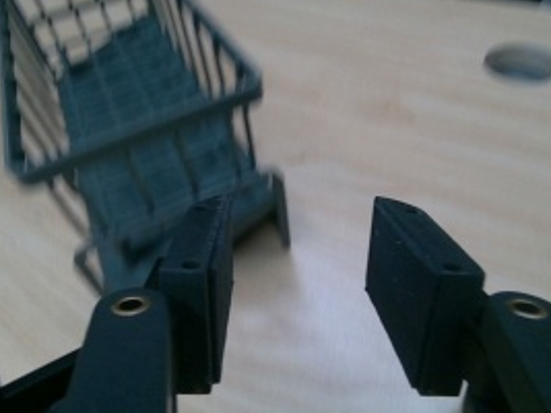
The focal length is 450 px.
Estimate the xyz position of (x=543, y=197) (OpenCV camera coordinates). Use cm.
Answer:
(14.3, -0.5, 24.1)

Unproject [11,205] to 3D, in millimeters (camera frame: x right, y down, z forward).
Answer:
(-167, -1, 278)

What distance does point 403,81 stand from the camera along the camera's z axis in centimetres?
32.1

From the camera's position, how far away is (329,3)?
409mm

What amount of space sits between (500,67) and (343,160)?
14.7cm

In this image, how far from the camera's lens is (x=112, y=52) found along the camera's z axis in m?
0.341

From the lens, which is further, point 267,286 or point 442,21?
point 442,21

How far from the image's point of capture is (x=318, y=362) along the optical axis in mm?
194

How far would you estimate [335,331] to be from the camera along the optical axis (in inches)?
7.98

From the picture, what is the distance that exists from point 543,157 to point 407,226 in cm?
21.4

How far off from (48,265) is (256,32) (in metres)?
0.256

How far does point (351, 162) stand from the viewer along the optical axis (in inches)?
10.72

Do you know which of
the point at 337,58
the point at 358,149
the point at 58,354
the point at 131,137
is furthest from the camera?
the point at 337,58

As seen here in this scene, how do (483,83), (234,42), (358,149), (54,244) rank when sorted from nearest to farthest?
(54,244) → (358,149) → (483,83) → (234,42)

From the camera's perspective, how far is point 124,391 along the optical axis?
0.052m

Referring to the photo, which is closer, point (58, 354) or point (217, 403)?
point (217, 403)

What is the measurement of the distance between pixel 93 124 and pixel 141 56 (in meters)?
0.071

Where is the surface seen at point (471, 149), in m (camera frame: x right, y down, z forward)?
(0.116, -0.034, 0.269)

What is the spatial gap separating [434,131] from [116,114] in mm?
203

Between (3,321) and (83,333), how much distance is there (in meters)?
0.047

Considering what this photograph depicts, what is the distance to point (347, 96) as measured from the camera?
0.315 metres

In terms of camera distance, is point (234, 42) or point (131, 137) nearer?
point (131, 137)

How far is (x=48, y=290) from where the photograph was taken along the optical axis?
0.764 feet
